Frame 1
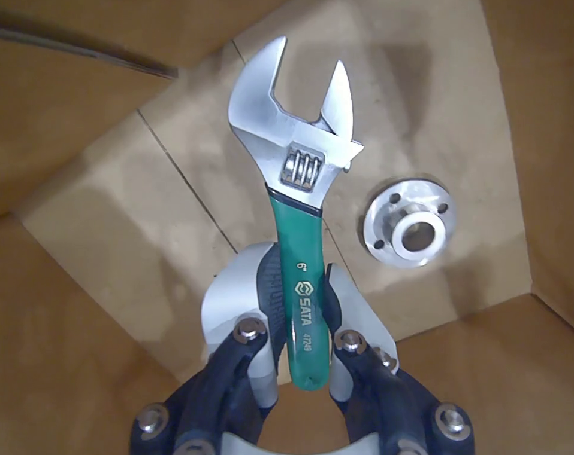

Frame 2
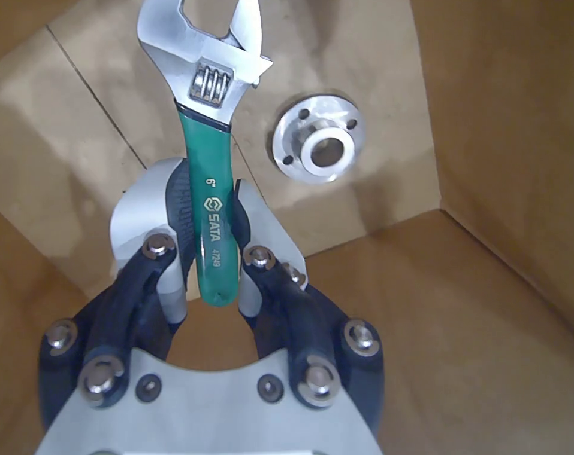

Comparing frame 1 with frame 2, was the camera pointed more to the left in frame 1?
yes

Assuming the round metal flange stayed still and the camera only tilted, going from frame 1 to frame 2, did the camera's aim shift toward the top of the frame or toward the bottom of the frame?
toward the bottom of the frame

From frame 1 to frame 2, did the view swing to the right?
yes

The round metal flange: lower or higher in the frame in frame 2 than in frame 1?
higher

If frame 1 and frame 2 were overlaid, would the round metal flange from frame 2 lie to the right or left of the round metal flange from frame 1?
left

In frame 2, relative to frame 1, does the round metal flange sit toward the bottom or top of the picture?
top

